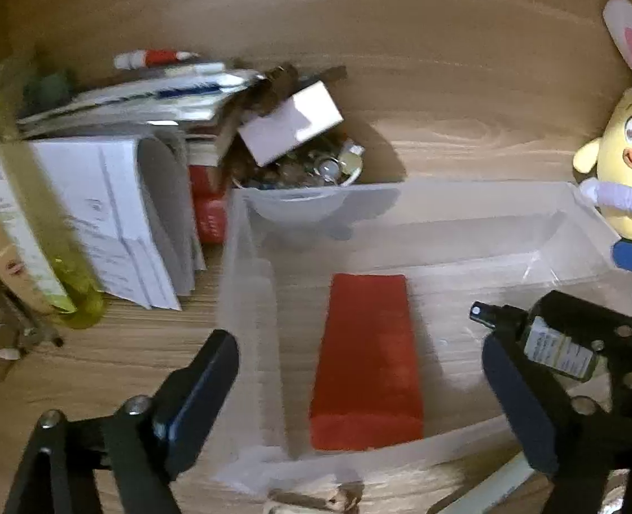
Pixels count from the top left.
(1) distance the spot at pixel column 625, row 201 and the spot at pixel column 418, row 163
A) 40.3 centimeters
B) 73.5 centimeters
C) 22.1 centimeters
D) 12.1 centimeters
Solution: C
(2) what's the real distance the spot at pixel column 86, row 268 to the spot at pixel column 203, row 99
A) 30.5 centimeters
B) 60.0 centimeters
C) 15.5 centimeters
D) 7.9 centimeters
Solution: C
(3) what is distance of the spot at pixel column 418, row 163 to the camera
A) 34.3 centimeters
B) 16.2 centimeters
Solution: A
